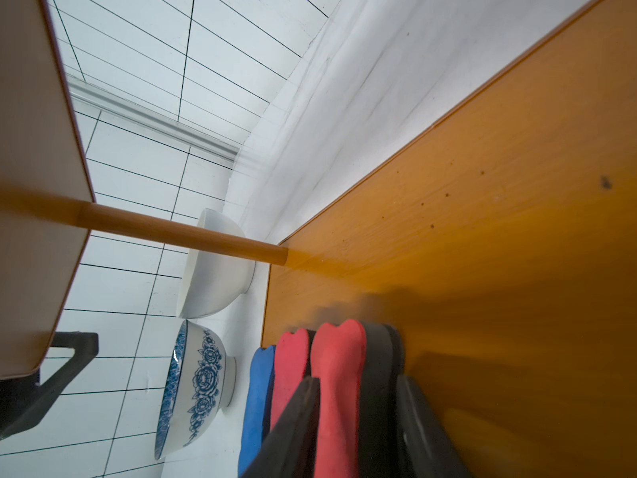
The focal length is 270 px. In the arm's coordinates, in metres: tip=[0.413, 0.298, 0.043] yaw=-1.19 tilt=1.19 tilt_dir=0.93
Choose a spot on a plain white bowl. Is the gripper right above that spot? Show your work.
Plain white bowl: pixel (217, 265)
Spot straight below the gripper: (359, 392)
Gap right in the picture ≈ -0.212 m
Gap up in the picture ≈ 0.101 m
Picture right, in the arm's axes = (cos(yaw), sin(yaw)) = (cos(-1.19), sin(-1.19)) = (0.372, -0.928)
Picture up, in the arm's axes = (-sin(yaw), cos(yaw)) = (0.928, 0.372)
Move = gap right · picture right + gap up · picture up = -0.212 · (0.372, -0.928) + 0.101 · (0.928, 0.372) = (0.015, 0.234) m
New position = tip + move = (0.413, 0.298) + (0.015, 0.234) = (0.428, 0.532) m
Length of the move = √(0.015² + 0.234²) = 0.234 m
Lined up (within 0.02 m)? 0.234 ≥ 0.02, so no
